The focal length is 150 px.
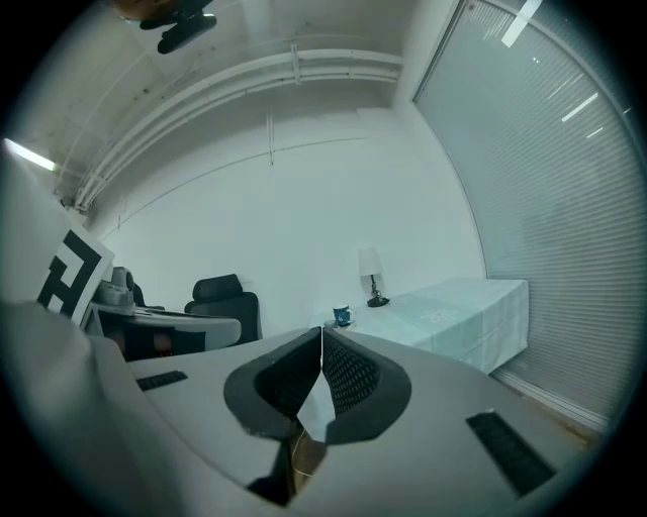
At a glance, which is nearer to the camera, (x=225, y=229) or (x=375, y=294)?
(x=375, y=294)

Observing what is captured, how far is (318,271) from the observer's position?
1053 mm

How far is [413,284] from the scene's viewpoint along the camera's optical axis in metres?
1.04

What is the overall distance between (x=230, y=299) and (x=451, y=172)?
1.87 meters

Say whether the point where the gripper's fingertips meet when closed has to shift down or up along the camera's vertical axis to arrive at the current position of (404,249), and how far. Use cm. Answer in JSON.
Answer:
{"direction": "up", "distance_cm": 10.6}

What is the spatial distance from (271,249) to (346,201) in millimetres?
658

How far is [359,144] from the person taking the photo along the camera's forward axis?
1161mm

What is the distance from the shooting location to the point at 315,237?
107.5 cm

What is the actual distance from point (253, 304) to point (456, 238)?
161.6 centimetres

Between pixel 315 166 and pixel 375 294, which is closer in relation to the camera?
pixel 375 294

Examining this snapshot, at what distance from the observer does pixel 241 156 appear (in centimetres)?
115.1

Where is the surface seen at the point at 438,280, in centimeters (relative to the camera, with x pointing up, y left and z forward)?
(-18.4, -89.5, 104.0)

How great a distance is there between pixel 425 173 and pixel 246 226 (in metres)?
1.59

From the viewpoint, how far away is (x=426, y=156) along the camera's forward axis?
106.0cm

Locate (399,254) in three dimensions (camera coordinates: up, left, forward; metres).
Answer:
(0.015, -0.554, 1.062)

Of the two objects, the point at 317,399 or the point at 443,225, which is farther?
the point at 443,225

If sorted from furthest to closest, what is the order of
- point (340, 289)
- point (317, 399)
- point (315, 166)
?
point (315, 166) → point (340, 289) → point (317, 399)

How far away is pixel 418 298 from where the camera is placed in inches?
33.20

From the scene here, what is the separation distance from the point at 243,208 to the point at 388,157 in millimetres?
1307

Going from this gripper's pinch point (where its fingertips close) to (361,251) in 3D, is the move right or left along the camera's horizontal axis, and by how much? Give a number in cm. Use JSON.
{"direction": "right", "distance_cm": 24.4}

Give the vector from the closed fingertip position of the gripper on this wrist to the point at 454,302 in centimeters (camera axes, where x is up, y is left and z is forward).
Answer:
(-17.1, -64.5, 49.7)

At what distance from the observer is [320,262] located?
105.9 centimetres

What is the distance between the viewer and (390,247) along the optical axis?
3.500 feet

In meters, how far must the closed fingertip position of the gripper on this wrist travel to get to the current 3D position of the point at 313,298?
0.96

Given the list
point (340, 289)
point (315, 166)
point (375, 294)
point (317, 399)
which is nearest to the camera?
point (317, 399)

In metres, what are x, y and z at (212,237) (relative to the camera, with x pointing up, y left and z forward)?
(0.155, 0.905, 1.073)

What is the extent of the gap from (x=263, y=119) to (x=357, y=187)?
125.6 cm
